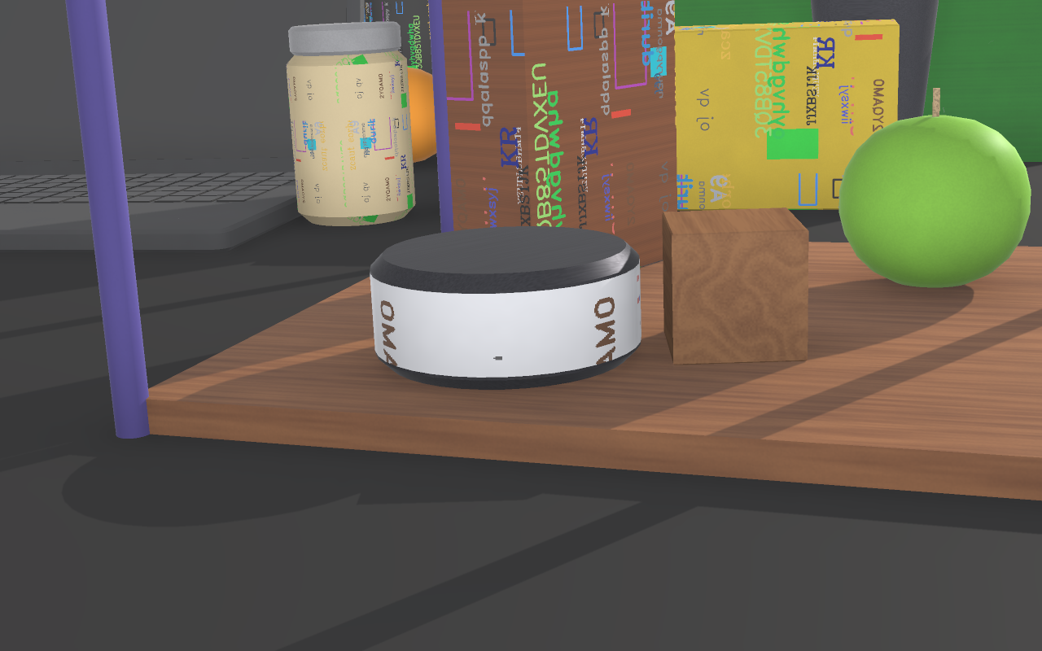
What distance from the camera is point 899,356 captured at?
1.415ft

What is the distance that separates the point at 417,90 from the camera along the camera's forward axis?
0.976 meters

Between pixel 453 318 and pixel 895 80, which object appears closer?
pixel 453 318

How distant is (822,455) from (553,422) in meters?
0.072

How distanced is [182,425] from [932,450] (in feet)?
0.704

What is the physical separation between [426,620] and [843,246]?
35.9 cm

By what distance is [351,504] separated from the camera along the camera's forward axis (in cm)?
36.0

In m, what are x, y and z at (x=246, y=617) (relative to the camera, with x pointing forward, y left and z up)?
(0.298, 0.058, -0.062)

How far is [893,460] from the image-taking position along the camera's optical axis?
0.352 m

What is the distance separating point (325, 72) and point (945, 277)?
1.210 ft

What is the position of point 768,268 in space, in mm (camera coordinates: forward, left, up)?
(424, -74, 17)

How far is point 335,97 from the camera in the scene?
74.3cm

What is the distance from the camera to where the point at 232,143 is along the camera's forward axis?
0.915 m

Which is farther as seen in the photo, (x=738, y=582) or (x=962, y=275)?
(x=962, y=275)

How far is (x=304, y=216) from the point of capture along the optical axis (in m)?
0.777

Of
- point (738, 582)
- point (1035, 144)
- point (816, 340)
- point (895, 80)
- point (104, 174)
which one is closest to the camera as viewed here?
point (738, 582)

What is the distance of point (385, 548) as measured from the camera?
331mm
